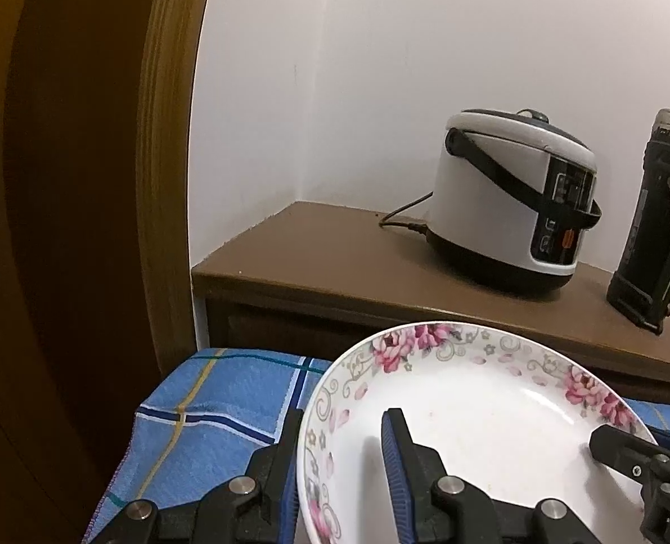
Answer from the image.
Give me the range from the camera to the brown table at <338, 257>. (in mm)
397 millimeters

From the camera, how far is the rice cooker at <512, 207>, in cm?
32.4 centimeters

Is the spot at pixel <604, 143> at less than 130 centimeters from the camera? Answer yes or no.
yes

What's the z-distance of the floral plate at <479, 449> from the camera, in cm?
12.8 centimeters

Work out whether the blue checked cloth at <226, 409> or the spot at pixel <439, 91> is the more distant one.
the spot at pixel <439, 91>

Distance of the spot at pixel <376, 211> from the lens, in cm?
68.0 centimeters

